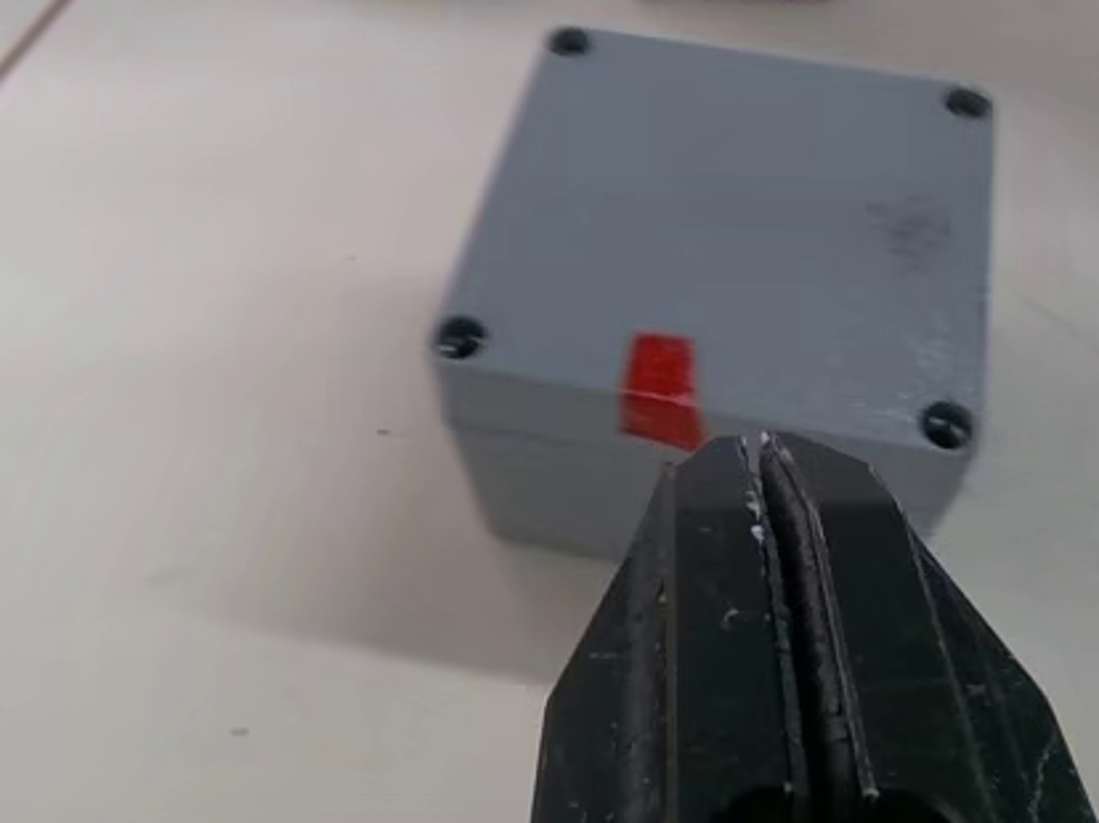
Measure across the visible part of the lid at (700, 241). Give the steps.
Real span: about 7.6 cm
Opposite edges: (473, 229), (985, 257)
Span in pixels = sqrt((985 - 473)^2 + (257 - 229)^2) = 513 px
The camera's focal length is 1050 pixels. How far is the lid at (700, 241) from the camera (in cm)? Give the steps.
Depth = focal length * real span / span in pixels = 1050 * 7.6 / 513 = 15.6 cm
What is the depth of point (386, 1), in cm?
27.3
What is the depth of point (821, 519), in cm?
7.4
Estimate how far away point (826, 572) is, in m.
0.070
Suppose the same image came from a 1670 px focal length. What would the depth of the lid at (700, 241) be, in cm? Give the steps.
Depth = focal length * real span / span in pixels = 1670 * 7.6 / 513 = 24.7 cm
